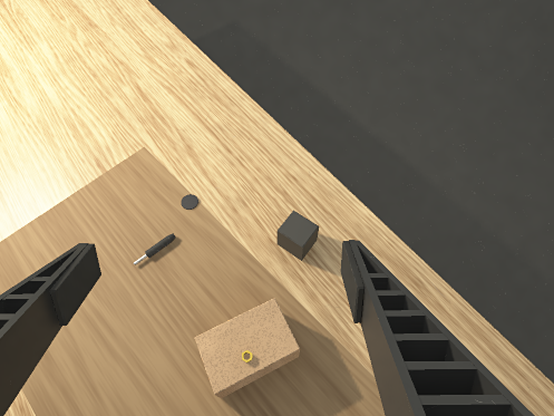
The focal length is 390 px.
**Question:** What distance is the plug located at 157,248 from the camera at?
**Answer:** about 47.9 cm

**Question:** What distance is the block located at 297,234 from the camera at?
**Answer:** about 45.0 cm

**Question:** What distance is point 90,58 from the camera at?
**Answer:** about 67.1 cm

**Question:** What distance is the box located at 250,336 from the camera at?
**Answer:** about 39.1 cm

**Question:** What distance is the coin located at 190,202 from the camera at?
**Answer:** about 51.8 cm

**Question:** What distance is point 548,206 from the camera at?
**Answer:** about 125.0 cm

